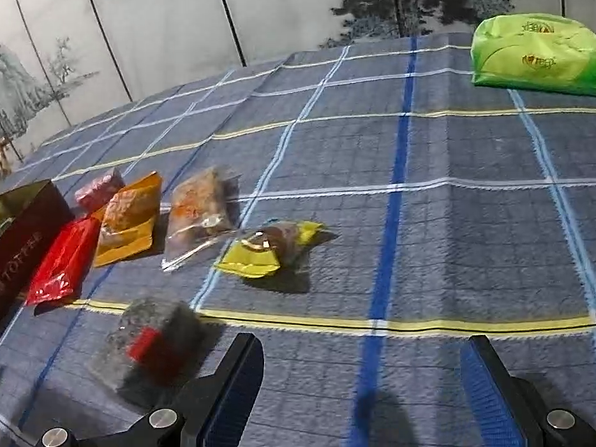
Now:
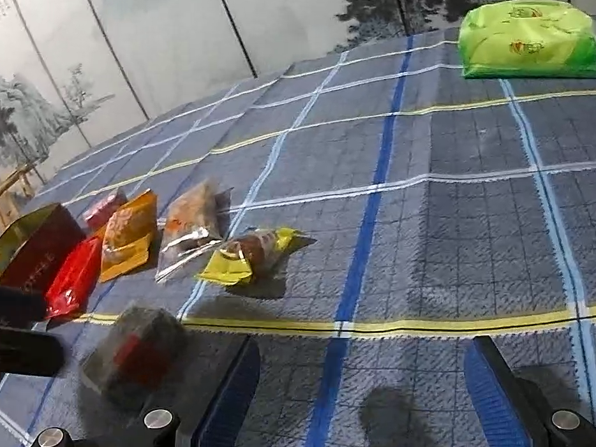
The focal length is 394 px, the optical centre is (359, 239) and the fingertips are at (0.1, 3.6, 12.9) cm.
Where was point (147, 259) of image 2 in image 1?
[150, 245]
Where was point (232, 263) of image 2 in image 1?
[257, 255]
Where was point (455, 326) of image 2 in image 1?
[488, 327]
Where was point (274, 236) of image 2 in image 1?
[297, 229]
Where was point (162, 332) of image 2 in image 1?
[180, 325]
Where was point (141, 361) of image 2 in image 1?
[159, 355]
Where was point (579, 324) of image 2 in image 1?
out of view
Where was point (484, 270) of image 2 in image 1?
[511, 275]
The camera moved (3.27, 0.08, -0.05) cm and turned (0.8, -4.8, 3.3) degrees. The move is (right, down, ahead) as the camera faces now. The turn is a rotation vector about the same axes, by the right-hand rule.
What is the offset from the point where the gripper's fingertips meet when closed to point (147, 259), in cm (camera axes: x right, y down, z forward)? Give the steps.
In image 1: (150, 245)
Lens distortion: too large to triangulate
Depth by eye ≈ 26.2 cm
Right of the camera ≈ -15.8 cm
Down from the camera ≈ 1.5 cm
Offset = (right, down, depth) - fingertips = (-15.8, 1.5, 26.2) - (0.1, 3.6, 12.9) = (-15.9, -2.1, 13.3) cm
If I closed now, would that point be between the fingertips? no
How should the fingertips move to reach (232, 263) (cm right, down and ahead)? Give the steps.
In image 1: (257, 255)
Lens distortion: small
With the camera's turn undone = (257, 255) rotated by (-0.8, 4.8, -3.3) degrees = (293, 265)
Shift in x = 293 - 232 = 61 px
Pixels from centre = 293 - 359 = -66 px
Depth = (focal length · move right - pixels from centre · move ahead) / shift = (394 · 3.27 - (-66) · (-0.05)) / 61 = (1288.38 - 3.3) / 61 = 1285.08 / 61 = 21.1 cm
Right of the camera ≈ -7.1 cm
Down from the camera ≈ 1.4 cm
Offset = (right, down, depth) - fingertips = (-7.1, 1.4, 21.1) - (0.1, 3.6, 12.9) = (-7.2, -2.2, 8.2) cm
If I closed now, would that point be between the fingertips? no
